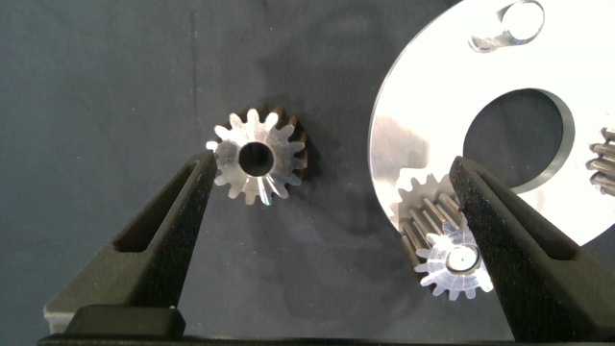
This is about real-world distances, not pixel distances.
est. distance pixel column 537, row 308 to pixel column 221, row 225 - 138 millimeters
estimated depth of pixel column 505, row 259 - 88 millimeters
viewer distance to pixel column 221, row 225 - 168 millimeters
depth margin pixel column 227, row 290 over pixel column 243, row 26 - 44 millimeters
